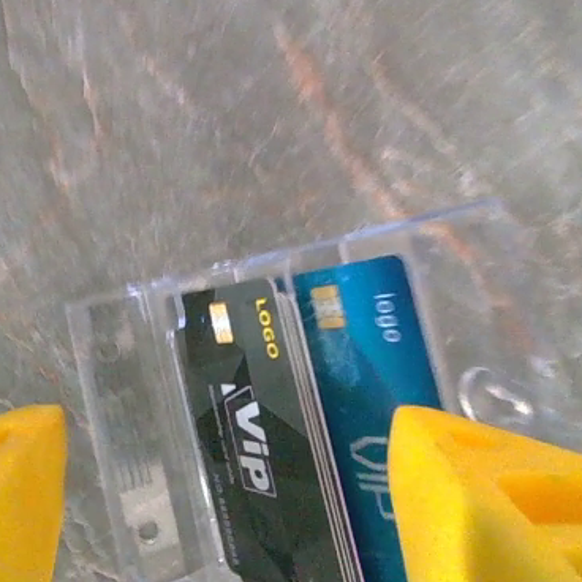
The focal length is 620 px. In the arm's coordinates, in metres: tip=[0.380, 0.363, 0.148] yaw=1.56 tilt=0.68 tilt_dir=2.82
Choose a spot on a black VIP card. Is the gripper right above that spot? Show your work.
Black VIP card: at (277, 540)
Where the gripper would land: (145, 371)
Gap right in the picture ≈ 0.028 m
Gap up in the picture ≈ -0.038 m
Picture right, in the arm's axes = (cos(yaw), sin(yaw)) = (cos(1.56), sin(1.56)) = (0.011, 1.000)
Picture up, in the arm's axes = (-sin(yaw), cos(yaw)) = (-1.000, 0.011)
Move = gap right · picture right + gap up · picture up = 0.028 · (0.011, 1.000) + (-0.038) · (-1.000, 0.011) = (0.038, 0.028) m
New position = tip + move = (0.380, 0.363) + (0.038, 0.028) = (0.418, 0.391) m
Length of the move = √(0.038² + 0.028²) = 0.047 m
Lined up (within 0.02 m)? 0.047 ≥ 0.02, so no
